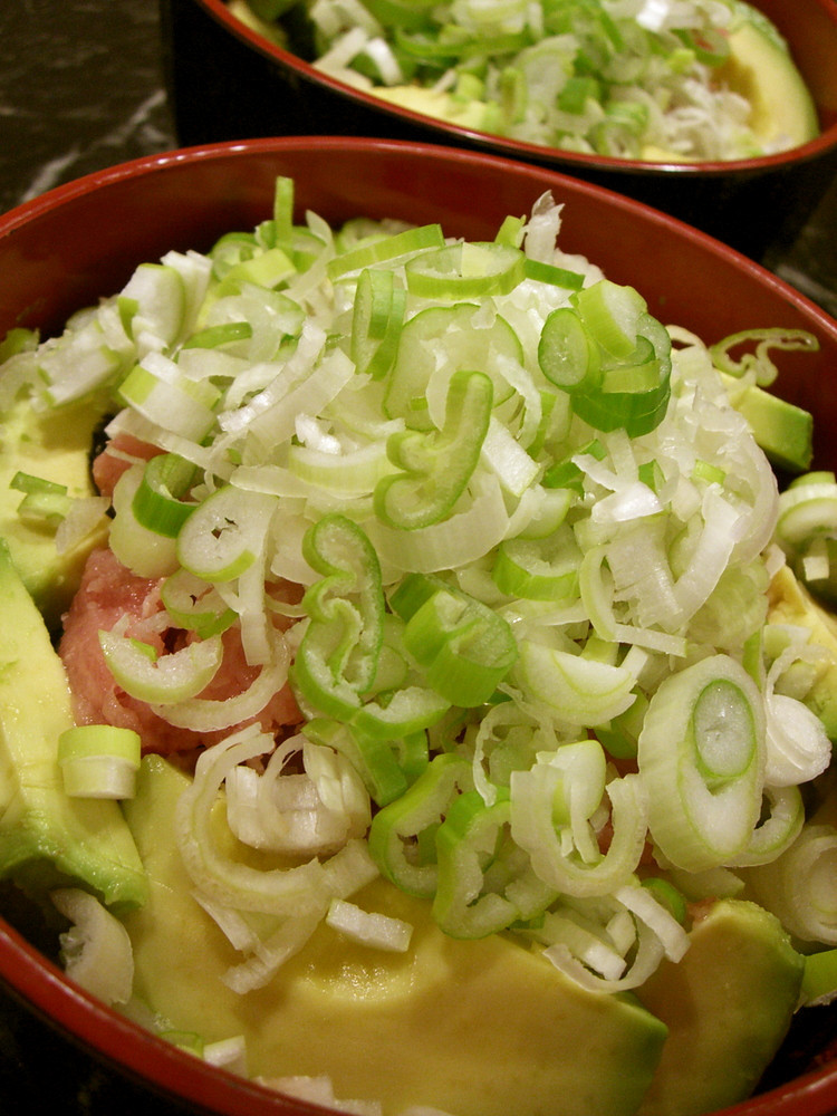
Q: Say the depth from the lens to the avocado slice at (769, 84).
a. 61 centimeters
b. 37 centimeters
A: b.
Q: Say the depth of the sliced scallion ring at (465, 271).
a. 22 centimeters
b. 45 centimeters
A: a.
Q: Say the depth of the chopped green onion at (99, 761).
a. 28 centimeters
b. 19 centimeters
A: b.
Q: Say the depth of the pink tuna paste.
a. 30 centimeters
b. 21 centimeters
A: b.
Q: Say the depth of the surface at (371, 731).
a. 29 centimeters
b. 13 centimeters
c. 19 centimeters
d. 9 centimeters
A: c.
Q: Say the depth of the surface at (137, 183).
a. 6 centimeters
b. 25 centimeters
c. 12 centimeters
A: b.
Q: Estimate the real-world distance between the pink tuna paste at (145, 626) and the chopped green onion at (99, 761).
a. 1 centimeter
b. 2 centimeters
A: b.
